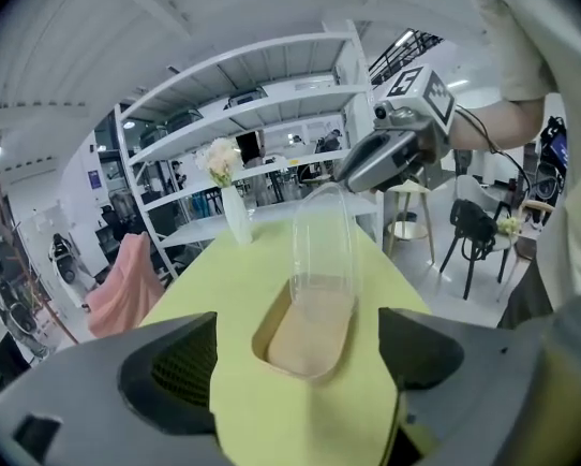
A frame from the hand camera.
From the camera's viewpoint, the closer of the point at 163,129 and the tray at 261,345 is the tray at 261,345.
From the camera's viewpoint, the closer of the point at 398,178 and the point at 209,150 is the point at 398,178.
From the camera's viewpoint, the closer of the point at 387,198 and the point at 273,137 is the point at 387,198.
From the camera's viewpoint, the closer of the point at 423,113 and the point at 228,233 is the point at 423,113.
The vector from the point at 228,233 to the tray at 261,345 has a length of 60.8 centimetres.
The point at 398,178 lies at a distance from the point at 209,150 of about 46.7 centimetres.
